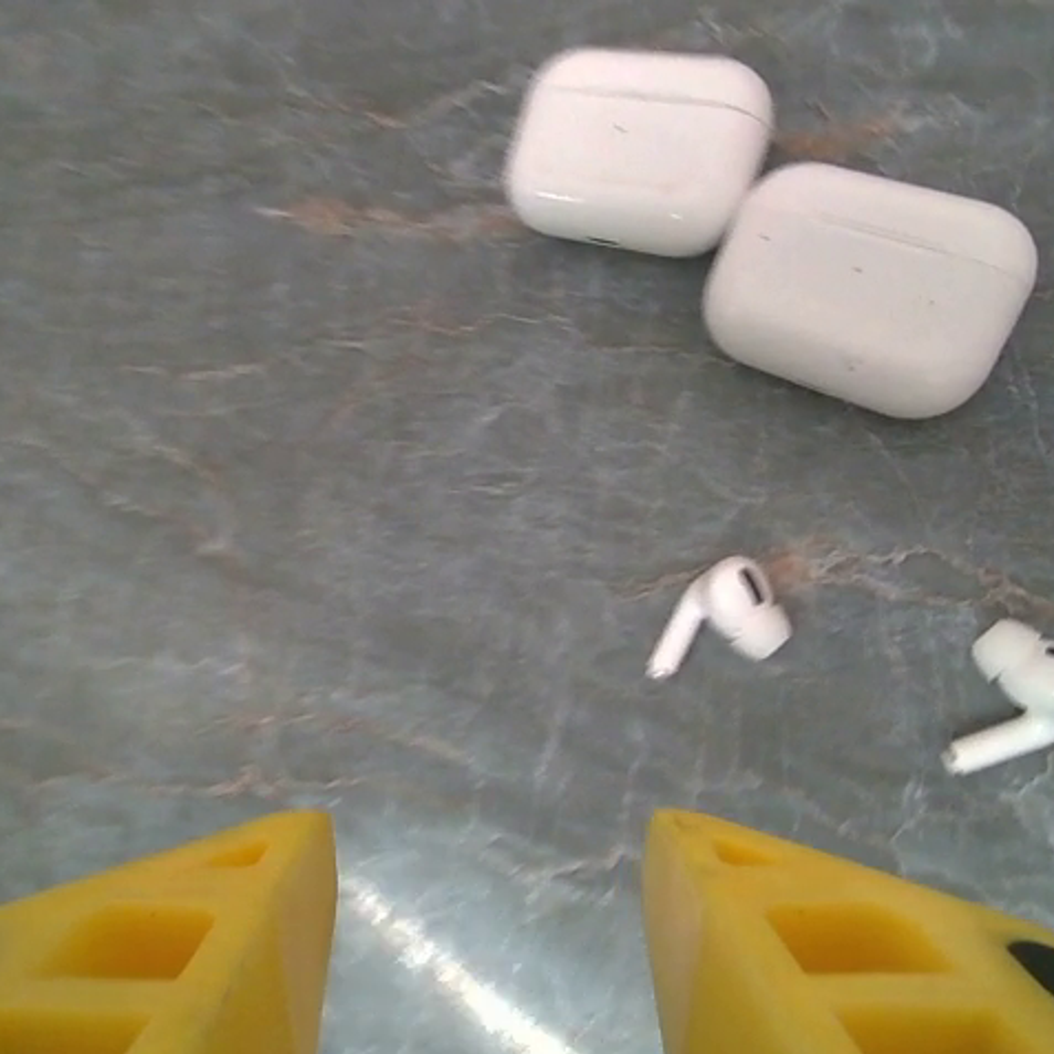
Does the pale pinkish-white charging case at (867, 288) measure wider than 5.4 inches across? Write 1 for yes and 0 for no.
0
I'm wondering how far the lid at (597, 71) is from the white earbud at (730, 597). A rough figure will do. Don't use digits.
five inches
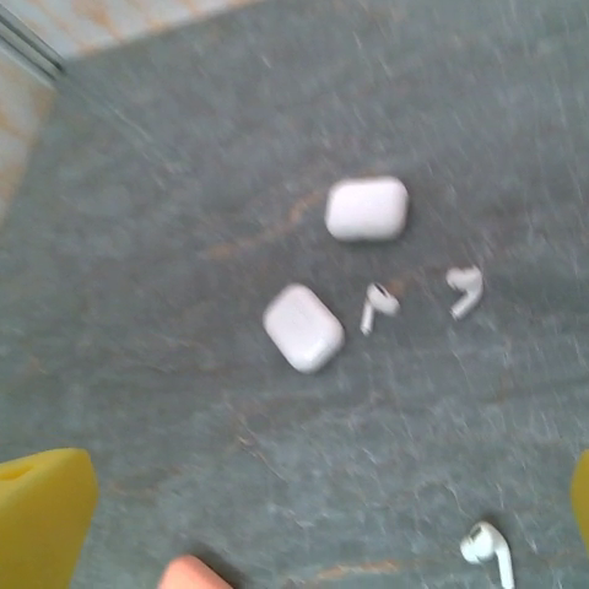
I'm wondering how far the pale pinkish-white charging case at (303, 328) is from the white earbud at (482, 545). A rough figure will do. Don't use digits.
seven inches
